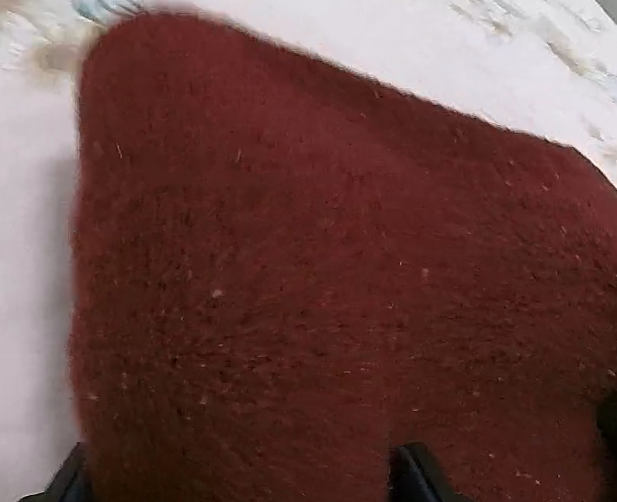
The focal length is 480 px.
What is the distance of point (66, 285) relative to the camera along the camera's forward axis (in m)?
0.173

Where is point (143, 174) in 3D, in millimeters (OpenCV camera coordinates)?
(-48, -24, 136)

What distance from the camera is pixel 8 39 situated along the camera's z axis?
23.3 centimetres

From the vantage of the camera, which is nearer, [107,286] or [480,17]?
[107,286]

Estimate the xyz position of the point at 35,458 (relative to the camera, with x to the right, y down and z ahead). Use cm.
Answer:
(-9.6, 7.1, 13.6)

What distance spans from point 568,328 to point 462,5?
0.427 metres

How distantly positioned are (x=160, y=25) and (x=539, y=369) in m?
0.190

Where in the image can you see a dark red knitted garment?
(320, 281)

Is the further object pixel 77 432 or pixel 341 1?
pixel 341 1

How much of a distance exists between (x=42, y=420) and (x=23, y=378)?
0.018 m

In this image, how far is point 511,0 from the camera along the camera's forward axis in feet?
1.792

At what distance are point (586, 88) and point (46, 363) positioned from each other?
58.5 cm

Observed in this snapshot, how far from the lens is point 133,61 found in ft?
0.516

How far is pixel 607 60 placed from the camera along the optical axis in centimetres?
59.8

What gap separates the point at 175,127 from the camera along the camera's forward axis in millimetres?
144

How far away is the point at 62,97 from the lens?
0.221 metres

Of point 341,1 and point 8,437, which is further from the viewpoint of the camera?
point 341,1

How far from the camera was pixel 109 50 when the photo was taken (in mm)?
162
